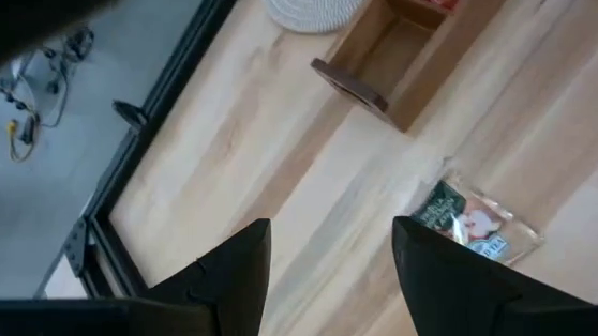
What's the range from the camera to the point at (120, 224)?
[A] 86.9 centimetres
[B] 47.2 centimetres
[B] 47.2 centimetres
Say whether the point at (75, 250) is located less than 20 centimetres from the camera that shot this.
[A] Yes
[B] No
[B] No
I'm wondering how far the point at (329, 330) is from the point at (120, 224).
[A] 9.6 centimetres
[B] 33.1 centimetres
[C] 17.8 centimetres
[B] 33.1 centimetres
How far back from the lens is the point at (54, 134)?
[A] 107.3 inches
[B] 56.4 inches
[A] 107.3 inches
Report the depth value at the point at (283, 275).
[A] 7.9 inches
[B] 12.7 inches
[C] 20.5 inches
[B] 12.7 inches
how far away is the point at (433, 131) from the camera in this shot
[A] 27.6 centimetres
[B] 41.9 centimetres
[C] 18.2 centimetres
[A] 27.6 centimetres
